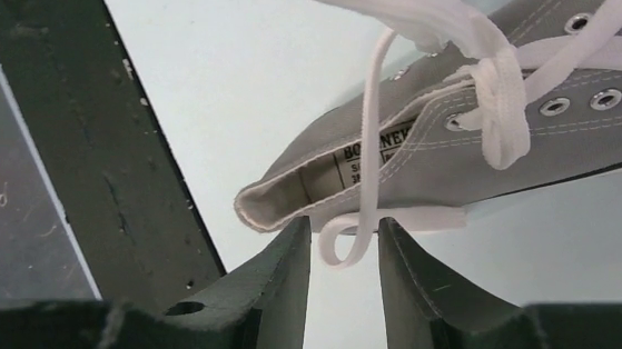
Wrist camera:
Q1. is the shoe on the gripper's right side
Yes or no?
A1. Yes.

Q2. how far forward along the approach axis is the shoe relative to the finger tips
Answer in a sentence.
A2. Moving straight along its axis, the tool tip reaches the level of the shoe after 2.8 centimeters.

